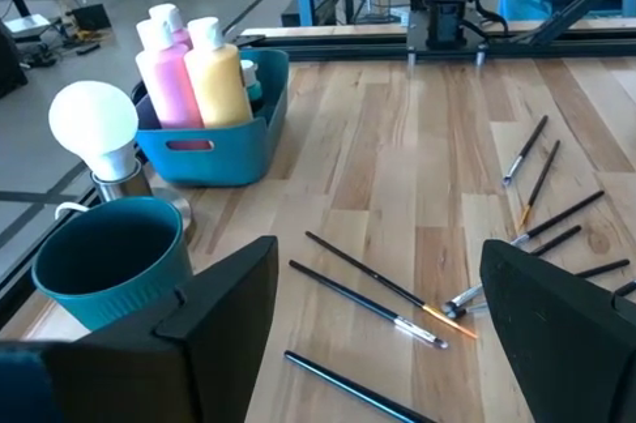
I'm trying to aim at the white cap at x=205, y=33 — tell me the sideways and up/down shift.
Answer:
13.5cm to the left, 6.0cm up
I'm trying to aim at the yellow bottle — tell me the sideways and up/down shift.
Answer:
13.0cm to the left, 3.0cm up
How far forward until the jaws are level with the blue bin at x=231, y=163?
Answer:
31.2cm
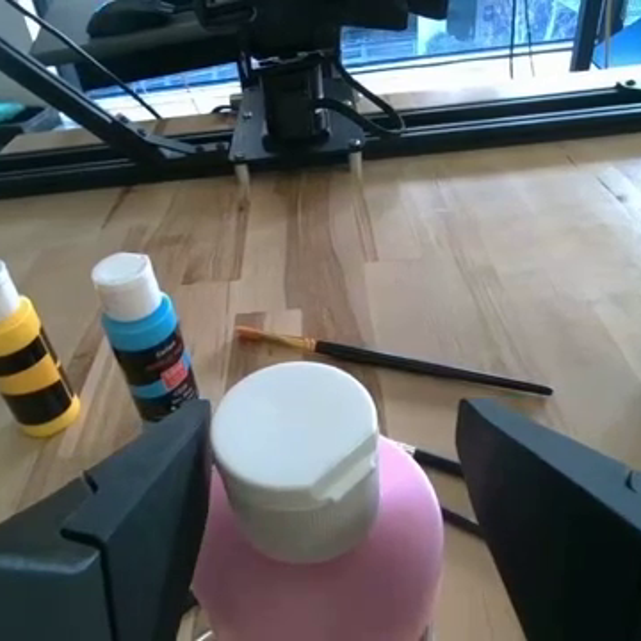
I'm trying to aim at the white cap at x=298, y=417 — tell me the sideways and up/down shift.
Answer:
0.9cm to the left, 0.9cm up
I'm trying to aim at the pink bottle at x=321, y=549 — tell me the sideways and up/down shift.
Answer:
0.6cm to the left, 1.2cm down
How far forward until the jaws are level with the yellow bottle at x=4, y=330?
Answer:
15.9cm
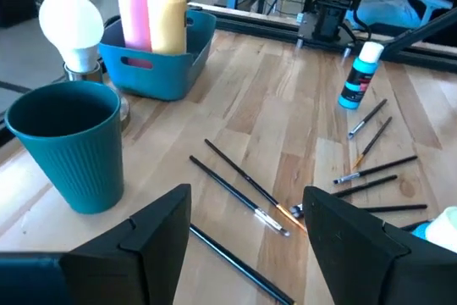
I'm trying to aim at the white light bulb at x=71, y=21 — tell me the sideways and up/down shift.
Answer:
16.1cm to the left, 8.7cm up
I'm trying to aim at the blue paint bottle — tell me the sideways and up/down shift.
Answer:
19.7cm to the right, 4.5cm up
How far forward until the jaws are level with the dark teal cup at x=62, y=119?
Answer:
14.8cm
